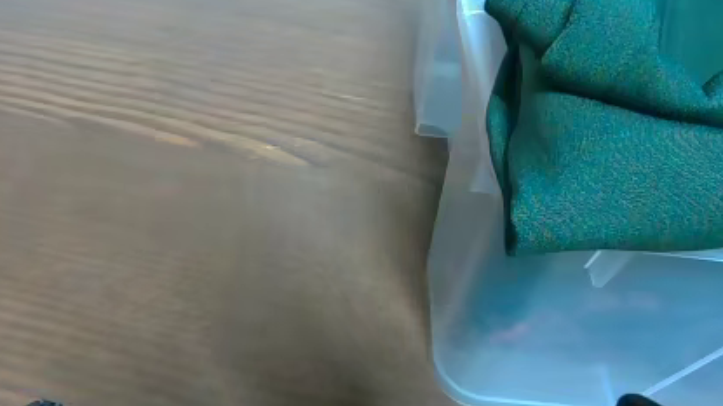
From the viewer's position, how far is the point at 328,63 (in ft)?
1.28

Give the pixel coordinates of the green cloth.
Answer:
(671, 72)

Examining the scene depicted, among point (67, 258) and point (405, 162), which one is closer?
point (67, 258)

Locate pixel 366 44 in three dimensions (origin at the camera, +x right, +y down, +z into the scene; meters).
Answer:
(0.003, -0.113, 0.412)

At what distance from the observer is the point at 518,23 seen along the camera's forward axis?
115mm

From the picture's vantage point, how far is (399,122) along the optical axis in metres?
0.35

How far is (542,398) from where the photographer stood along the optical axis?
0.769 feet

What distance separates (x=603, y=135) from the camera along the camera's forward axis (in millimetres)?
109

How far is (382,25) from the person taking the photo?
435mm

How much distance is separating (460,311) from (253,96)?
0.21 metres

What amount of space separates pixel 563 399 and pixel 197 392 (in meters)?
0.15

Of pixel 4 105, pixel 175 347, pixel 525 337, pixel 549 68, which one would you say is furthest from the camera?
pixel 4 105

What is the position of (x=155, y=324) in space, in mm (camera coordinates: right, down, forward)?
(-89, 53, 236)

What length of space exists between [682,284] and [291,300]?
0.506ft

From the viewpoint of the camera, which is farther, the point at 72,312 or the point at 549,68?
the point at 72,312

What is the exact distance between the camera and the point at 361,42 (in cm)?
41.3

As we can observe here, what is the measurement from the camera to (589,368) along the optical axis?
21.4cm

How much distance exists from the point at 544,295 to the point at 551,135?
75mm
